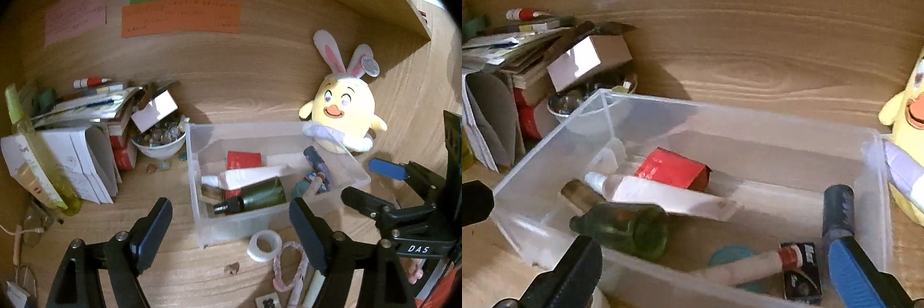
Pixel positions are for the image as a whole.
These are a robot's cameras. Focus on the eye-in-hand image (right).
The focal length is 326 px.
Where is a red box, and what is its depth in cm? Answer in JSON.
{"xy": [675, 170], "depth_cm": 27.7}
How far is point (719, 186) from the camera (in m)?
0.301
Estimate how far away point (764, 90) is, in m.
0.361
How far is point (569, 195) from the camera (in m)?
0.257
